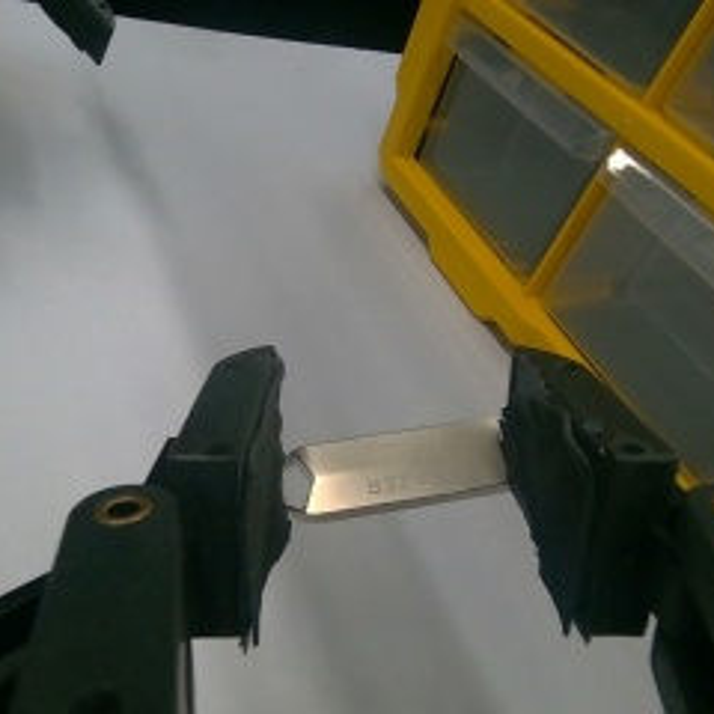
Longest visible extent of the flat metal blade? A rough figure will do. Around 32mm.
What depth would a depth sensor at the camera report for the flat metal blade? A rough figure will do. Around 90mm.
